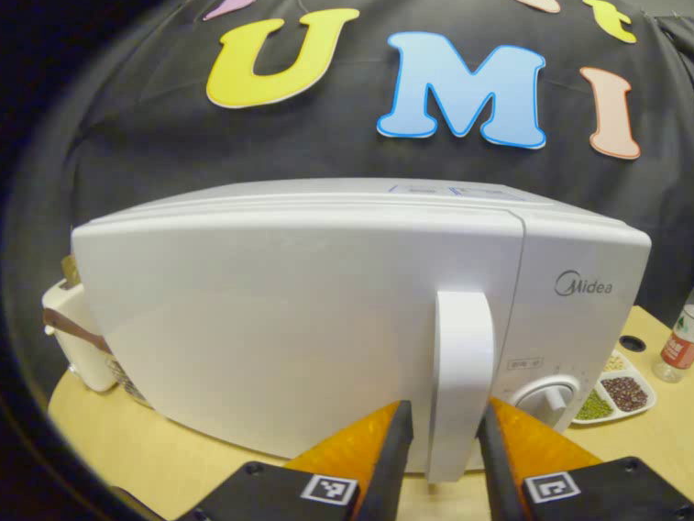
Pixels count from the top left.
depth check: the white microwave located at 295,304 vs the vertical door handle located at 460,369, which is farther The white microwave.
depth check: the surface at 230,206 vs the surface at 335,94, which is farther The surface at 335,94.
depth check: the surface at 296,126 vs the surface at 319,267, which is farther The surface at 296,126.
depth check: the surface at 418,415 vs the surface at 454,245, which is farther The surface at 418,415.
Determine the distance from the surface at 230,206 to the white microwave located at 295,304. Approx. 2.6 inches.
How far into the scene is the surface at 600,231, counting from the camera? Approx. 3.5 inches.
